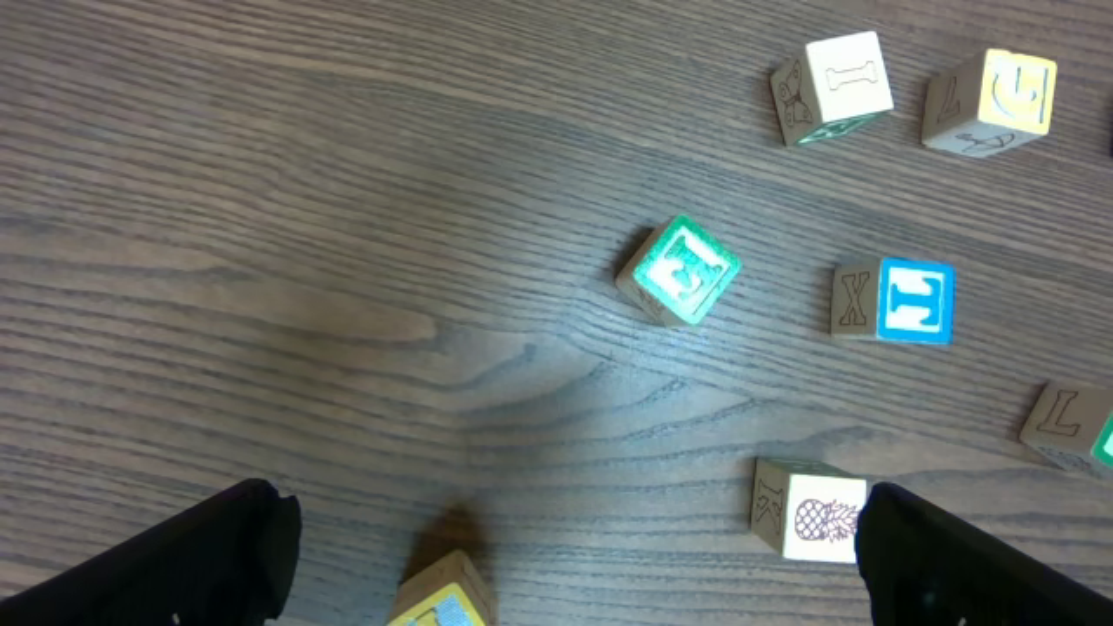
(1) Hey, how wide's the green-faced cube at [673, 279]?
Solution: It's about 3.3 cm across.
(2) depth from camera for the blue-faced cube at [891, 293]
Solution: About 20.9 cm from the camera.
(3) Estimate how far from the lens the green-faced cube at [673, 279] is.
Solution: It's about 20.2 cm away.
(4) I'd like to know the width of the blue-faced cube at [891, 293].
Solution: roughly 3.0 cm
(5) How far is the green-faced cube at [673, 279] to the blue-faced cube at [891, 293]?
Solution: Somewhere around 8.3 cm.
